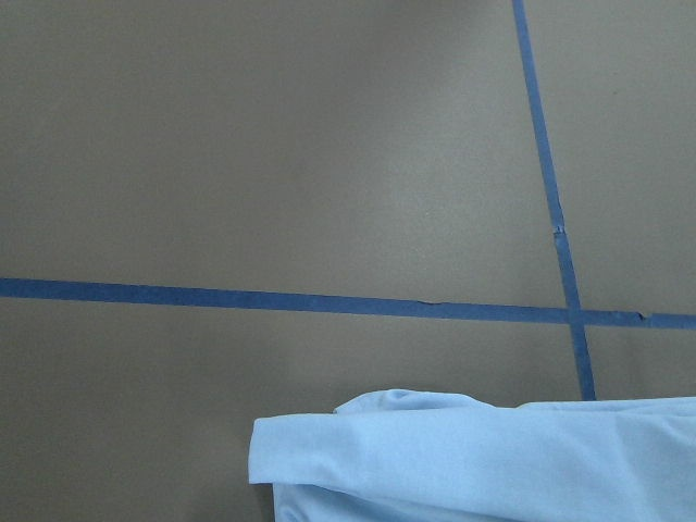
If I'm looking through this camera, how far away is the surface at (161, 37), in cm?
33 centimeters.
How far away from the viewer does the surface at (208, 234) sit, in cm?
29 centimeters.
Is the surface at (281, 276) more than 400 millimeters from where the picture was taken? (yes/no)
No.
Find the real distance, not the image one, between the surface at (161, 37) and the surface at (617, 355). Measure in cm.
36 centimeters.
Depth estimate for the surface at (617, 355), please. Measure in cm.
32 centimeters.
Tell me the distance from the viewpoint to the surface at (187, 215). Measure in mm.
293 millimeters.
